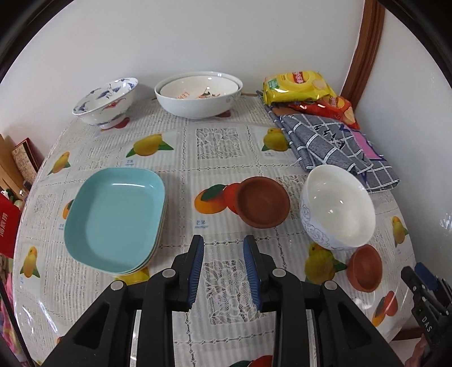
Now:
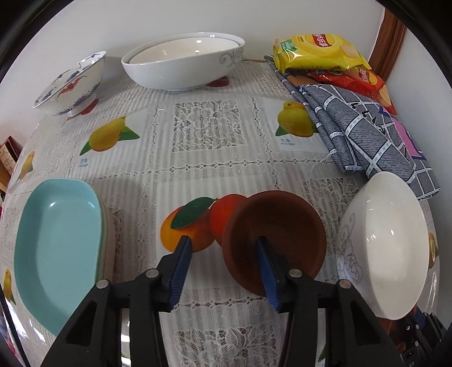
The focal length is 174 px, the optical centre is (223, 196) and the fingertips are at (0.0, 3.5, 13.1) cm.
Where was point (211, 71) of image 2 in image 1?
[220, 107]
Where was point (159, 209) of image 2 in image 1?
[192, 191]
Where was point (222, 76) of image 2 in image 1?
[226, 110]
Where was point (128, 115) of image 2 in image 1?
[163, 133]
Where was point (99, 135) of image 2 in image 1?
[142, 144]
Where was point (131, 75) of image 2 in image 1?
[162, 104]
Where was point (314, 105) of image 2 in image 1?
[288, 130]
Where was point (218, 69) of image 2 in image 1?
[224, 105]
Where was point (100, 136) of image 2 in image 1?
[143, 145]
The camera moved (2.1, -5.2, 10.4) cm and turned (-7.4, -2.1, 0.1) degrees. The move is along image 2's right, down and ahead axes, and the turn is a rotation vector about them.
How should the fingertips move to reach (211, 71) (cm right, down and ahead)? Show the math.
Match in image 1: (220, 107)
Lens distortion: too large to triangulate
Depth: about 18.0 cm
Right of the camera: about -1.5 cm
Down from the camera: about -16.1 cm
Offset = (right, down, depth) - fingertips = (-1.5, -16.1, 18.0) - (0.0, 3.5, 13.1) = (-1.5, -19.6, 4.9) cm
Between the fingers? no
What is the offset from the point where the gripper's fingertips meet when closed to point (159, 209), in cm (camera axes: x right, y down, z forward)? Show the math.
Match in image 1: (192, 191)
Lens distortion: small
Corrected for the turn = (192, 191) rotated by (7.4, 2.1, -0.1) degrees = (198, 168)
Shift in y = 168 - 209 = -41 px
Pixels from centre = 168 - 196 = -28 px
Depth = (focal length * move down - pixels from centre * move ahead) / shift = (174 * (-5.2) - (-28) * 10.4) / (-41) = (-904.8 - (-291.2)) / (-41) = -613.6 / (-41) = 15.0 cm
Right of the camera: about -5.8 cm
Down from the camera: about 1.2 cm
Offset = (right, down, depth) - fingertips = (-5.8, 1.2, 15.0) - (0.0, 3.5, 13.1) = (-5.8, -2.3, 1.9) cm
Between the fingers? no
